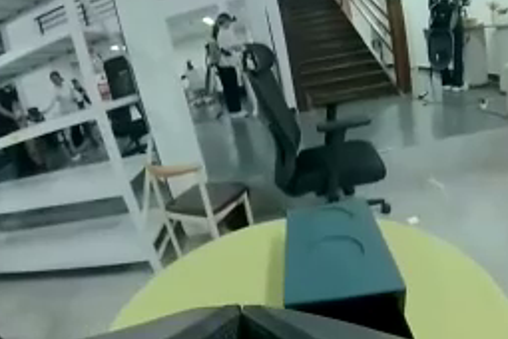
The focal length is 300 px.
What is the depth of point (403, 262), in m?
0.439
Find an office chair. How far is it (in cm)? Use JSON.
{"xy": [313, 160], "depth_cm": 158.7}
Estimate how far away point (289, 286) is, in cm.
36.6
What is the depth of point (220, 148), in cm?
283.9
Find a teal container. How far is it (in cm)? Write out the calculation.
Location: (339, 252)
Edges: (286, 264), (398, 268)
Span in pixels = √((398 − 286)² + (268 − 264)²) = 112 px
Actual span ≈ 14.9 cm
Distance from the camera = focal length × actual span / span in pixels = 300 × 14.9 / 112 = 39.9 cm
